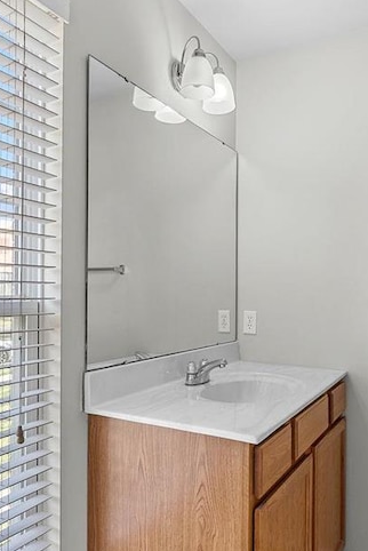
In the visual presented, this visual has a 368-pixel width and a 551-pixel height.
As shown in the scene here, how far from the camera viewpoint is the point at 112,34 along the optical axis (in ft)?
5.47

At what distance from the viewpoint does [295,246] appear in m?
2.27

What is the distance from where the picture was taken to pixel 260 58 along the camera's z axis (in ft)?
7.99

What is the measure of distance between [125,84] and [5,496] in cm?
131

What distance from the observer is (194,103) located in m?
2.14

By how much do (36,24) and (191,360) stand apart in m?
1.26

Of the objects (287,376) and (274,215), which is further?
(274,215)

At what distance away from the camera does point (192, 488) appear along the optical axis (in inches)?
49.0

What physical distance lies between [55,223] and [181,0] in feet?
3.82

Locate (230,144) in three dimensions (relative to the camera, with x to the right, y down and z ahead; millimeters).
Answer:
(226, -612, 2419)

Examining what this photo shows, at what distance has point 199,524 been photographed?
4.00 feet

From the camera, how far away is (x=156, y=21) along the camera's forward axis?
1.88 metres

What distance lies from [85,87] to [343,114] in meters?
1.21

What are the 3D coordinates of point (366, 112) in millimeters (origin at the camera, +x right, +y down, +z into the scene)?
(784, -685, 2157)

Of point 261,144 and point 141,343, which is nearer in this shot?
point 141,343

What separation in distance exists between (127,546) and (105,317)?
0.69m

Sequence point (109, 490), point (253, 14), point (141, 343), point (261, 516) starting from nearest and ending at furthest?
point (261, 516)
point (109, 490)
point (141, 343)
point (253, 14)

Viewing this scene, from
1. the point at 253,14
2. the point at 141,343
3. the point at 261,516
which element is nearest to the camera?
the point at 261,516

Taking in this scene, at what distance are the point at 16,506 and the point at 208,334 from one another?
3.68ft

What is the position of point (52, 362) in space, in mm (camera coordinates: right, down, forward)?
(-368, 251, 1372)

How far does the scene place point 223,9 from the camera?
2.10 meters

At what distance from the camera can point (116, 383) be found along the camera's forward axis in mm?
1563

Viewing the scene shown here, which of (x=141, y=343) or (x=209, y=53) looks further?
(x=209, y=53)
